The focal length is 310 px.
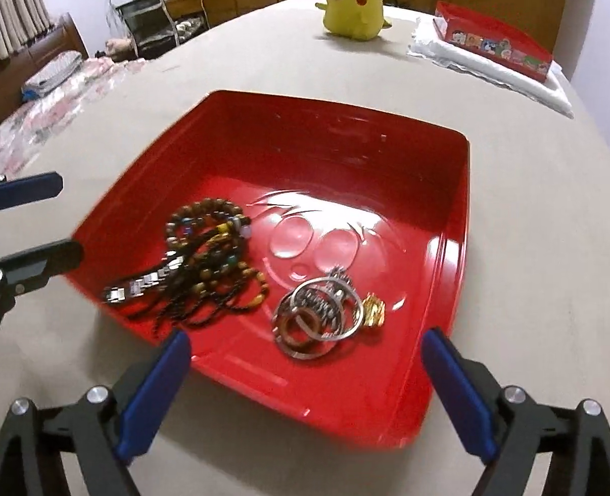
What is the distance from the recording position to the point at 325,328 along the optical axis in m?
0.198

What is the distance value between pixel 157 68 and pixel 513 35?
33.48 inches

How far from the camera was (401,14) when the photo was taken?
0.712m

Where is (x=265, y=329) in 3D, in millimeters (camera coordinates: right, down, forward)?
(-27, 56, 207)

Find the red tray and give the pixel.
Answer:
(452, 242)

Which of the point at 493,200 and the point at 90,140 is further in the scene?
the point at 90,140

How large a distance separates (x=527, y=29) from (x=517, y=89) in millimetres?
2172

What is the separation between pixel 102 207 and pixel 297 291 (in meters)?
0.164

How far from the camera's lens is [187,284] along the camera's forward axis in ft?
0.731

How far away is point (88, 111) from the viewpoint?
0.451 meters

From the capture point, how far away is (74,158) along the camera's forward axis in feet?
1.175

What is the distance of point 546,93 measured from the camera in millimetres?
398

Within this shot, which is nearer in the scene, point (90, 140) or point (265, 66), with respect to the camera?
point (90, 140)

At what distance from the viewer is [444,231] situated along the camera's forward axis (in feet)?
0.787

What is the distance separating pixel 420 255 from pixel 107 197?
0.250 metres

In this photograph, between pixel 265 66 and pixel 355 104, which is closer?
pixel 355 104

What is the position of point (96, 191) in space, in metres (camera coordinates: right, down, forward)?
(-0.248, -0.068, 0.305)

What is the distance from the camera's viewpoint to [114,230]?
0.726ft
